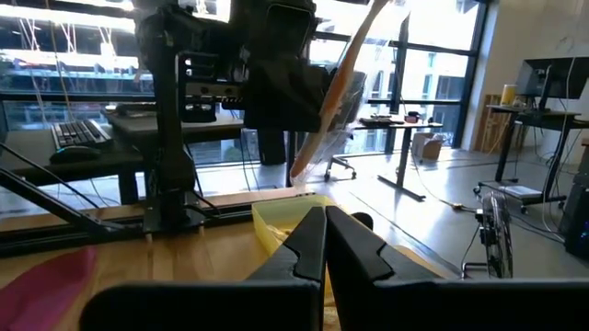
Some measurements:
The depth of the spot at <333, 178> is 143.7 in.
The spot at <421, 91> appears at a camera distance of 187.0 in.
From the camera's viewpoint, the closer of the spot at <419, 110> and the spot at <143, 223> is the spot at <143, 223>.
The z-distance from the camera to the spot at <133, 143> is 39.5 in.
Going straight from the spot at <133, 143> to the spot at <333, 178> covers 111.4 in.
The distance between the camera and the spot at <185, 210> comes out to 26.7 in.
